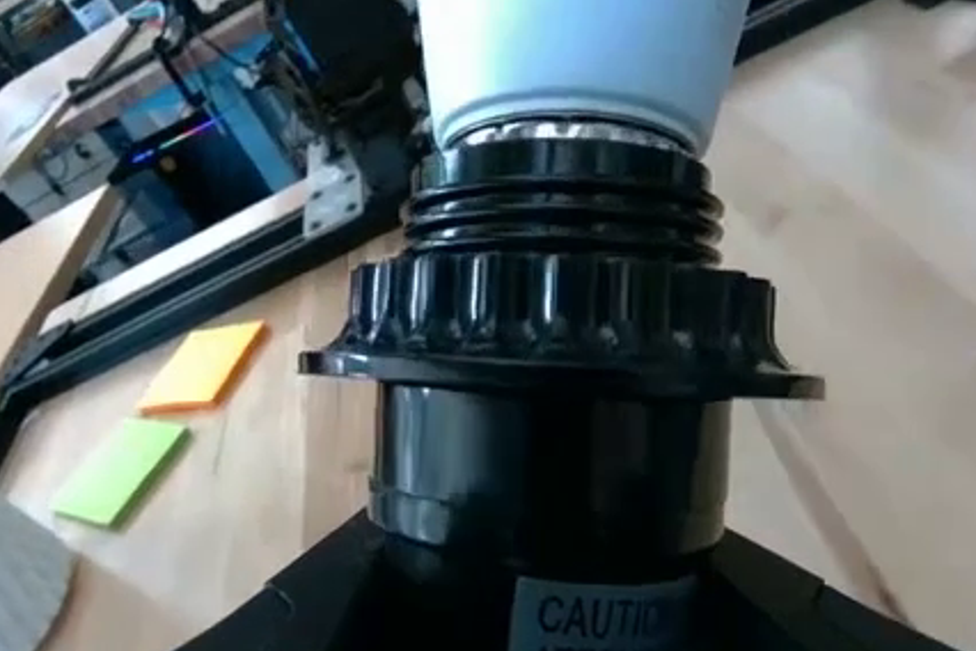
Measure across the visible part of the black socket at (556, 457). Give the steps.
Real size ≈ 5.0 cm
Edges: (369, 510), (818, 385)
Size in pixels = √((818 − 369)² + (510 − 385)²) = 466 px
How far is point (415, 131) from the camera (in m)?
0.531
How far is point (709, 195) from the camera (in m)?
0.080
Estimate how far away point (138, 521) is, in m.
0.433
